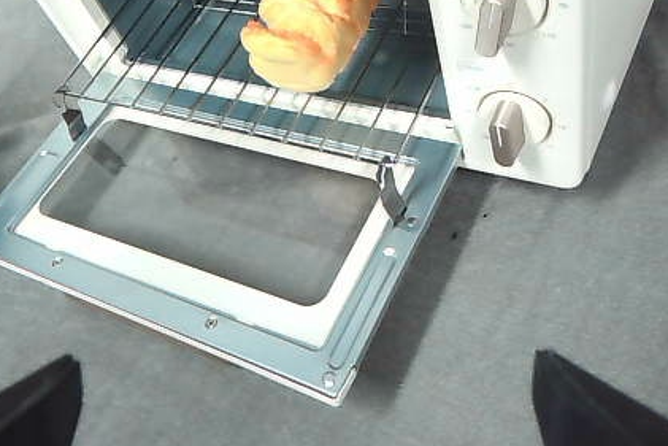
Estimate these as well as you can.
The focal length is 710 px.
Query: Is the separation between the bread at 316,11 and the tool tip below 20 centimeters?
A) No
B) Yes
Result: A) No
